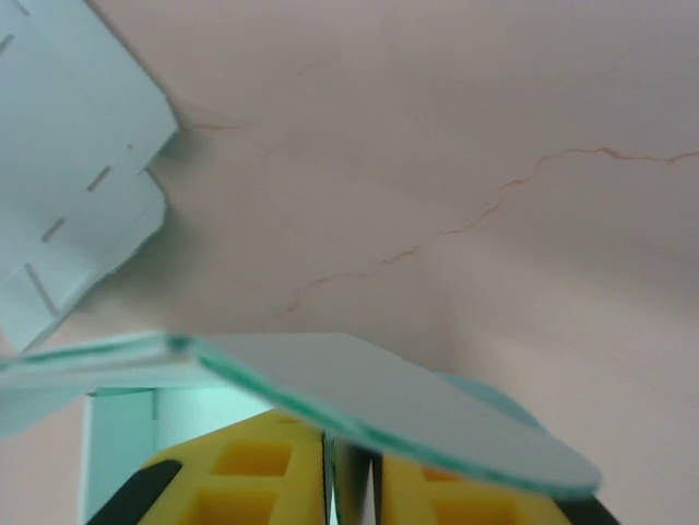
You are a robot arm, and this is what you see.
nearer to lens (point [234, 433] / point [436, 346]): point [234, 433]
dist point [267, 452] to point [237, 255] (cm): 16.8
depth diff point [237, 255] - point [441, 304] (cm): 3.3
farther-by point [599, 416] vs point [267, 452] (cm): 10.1
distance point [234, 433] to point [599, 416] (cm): 16.1
